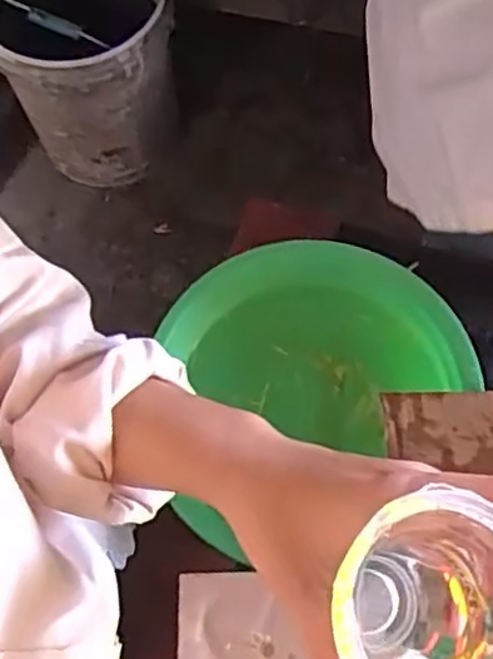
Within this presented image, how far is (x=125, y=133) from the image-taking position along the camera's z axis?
129.5 cm

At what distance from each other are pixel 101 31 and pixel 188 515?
0.865m

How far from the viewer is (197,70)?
1493 mm

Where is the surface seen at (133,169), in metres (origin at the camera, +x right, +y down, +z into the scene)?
(-0.203, -0.287, 1.364)

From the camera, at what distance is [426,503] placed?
24.7cm

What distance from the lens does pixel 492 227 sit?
1.334 feet

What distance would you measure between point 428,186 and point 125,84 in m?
0.834

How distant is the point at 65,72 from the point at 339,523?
1008 millimetres

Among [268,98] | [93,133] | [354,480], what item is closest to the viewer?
[354,480]

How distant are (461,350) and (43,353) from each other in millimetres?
310

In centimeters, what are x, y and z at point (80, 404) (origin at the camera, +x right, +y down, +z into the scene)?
(-7.2, 3.2, 33.1)

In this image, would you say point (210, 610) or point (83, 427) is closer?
point (83, 427)

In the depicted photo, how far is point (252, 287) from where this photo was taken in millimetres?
587

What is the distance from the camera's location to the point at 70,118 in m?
1.219

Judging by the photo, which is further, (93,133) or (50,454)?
(93,133)

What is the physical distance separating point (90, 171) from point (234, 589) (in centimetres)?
107.8

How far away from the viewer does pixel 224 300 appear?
586 millimetres

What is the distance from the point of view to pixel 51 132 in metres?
1.312

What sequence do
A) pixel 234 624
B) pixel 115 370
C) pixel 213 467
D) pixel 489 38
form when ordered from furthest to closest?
1. pixel 234 624
2. pixel 489 38
3. pixel 115 370
4. pixel 213 467

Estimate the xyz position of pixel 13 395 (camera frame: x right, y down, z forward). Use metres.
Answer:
(-0.106, 0.030, 0.348)

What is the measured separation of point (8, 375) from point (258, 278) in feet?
0.875

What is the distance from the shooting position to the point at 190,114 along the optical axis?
1.564 metres

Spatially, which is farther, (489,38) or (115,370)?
(489,38)
